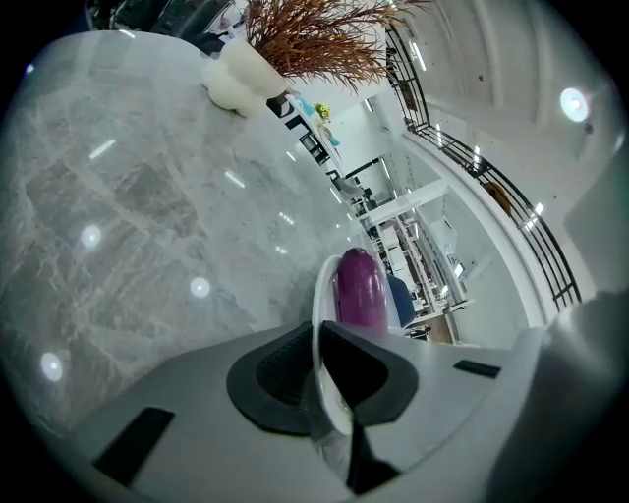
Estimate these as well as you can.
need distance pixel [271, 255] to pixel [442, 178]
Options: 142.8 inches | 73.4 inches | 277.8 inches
142.8 inches
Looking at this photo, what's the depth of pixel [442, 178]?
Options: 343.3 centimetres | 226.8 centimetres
226.8 centimetres
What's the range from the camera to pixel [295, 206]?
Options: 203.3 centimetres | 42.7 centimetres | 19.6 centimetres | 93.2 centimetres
19.6 centimetres
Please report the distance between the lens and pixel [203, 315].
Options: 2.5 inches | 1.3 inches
2.5 inches
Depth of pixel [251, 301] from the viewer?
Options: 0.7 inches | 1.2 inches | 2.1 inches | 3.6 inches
3.6 inches
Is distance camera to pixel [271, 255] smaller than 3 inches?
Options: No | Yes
No
